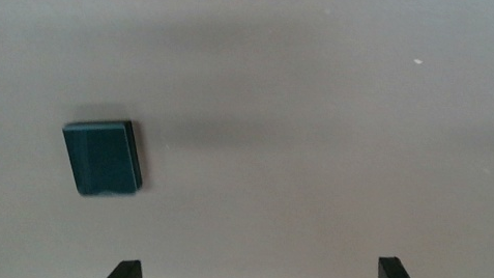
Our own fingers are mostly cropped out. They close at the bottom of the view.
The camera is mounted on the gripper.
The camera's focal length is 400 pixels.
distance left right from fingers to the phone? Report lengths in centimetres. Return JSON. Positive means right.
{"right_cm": -18.3}
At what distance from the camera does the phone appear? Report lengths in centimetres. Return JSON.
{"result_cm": 42.7}
